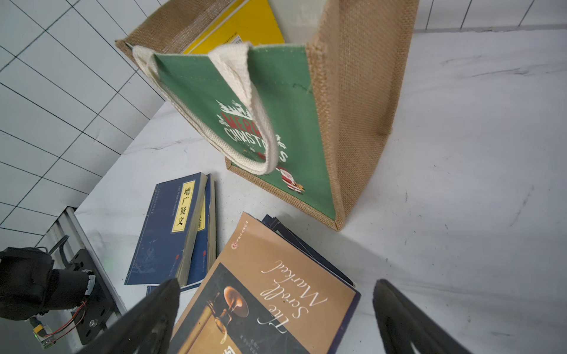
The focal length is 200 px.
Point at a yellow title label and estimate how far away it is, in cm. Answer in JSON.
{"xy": [187, 187], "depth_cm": 38.5}
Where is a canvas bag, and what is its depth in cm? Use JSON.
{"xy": [292, 107], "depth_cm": 14.8}
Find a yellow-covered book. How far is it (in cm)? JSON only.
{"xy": [245, 22], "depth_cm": 25.6}
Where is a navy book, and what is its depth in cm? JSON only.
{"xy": [160, 260], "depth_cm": 33.0}
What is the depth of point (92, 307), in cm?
37.0
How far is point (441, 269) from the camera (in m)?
0.23
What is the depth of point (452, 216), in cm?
24.7
